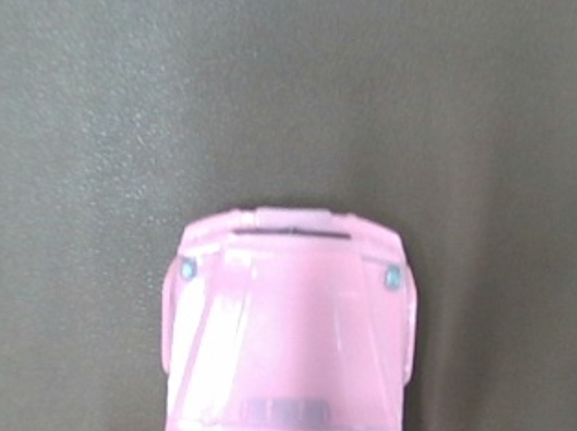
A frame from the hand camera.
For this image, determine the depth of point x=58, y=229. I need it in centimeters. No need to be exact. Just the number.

16

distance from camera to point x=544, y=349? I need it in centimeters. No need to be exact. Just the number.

16

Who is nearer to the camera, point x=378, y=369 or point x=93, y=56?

point x=378, y=369

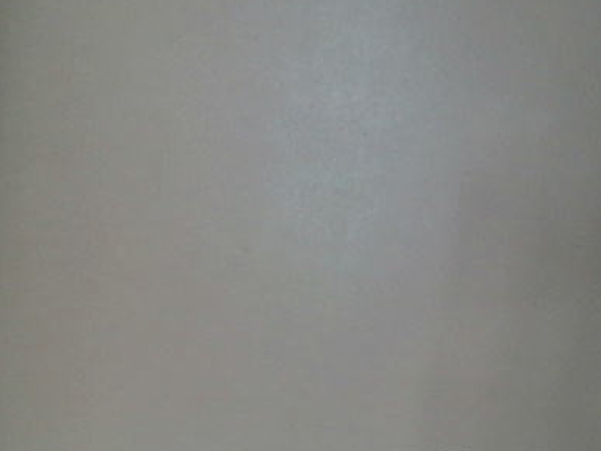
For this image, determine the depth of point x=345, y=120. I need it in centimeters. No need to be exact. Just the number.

46

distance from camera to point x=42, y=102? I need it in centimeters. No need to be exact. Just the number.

51

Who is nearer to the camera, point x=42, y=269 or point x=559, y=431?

point x=559, y=431

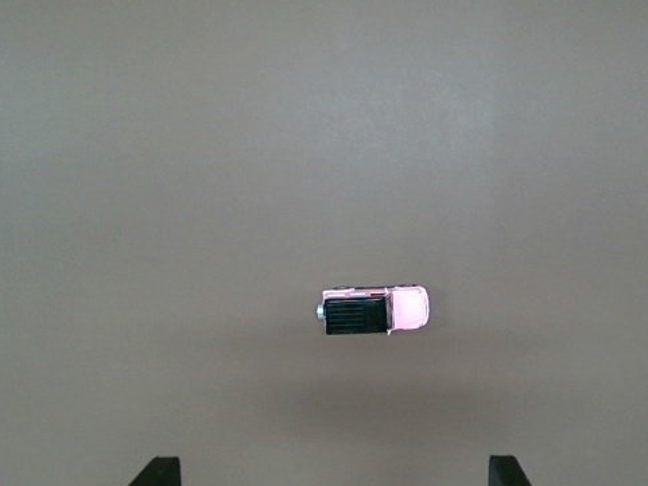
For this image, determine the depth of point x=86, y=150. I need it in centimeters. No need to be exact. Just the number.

66

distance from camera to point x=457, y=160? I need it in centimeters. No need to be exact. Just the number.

61

